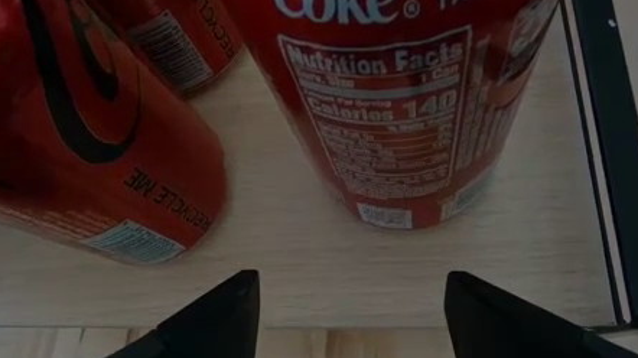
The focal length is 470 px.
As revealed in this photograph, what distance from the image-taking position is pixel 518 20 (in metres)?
0.074

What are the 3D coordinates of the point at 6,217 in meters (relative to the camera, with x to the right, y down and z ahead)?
(-0.075, 0.009, 0.110)

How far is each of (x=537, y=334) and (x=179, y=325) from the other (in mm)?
57

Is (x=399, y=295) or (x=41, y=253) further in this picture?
(x=41, y=253)

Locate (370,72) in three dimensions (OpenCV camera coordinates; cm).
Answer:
(0.8, -1.7, 7.7)

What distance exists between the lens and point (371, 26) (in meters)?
0.068

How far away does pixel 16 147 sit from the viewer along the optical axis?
0.094 metres

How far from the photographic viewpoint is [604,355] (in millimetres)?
65

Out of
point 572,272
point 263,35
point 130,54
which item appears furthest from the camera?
point 572,272

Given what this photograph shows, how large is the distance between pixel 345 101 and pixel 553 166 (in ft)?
0.374

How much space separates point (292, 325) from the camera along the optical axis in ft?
0.542

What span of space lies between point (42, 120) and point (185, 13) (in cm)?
8.3

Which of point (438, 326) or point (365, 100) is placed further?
point (438, 326)

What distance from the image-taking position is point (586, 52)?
0.143 meters

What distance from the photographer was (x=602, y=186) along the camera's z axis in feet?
0.438

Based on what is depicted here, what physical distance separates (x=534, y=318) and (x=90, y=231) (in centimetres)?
11.2

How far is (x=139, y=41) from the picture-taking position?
16.6 centimetres
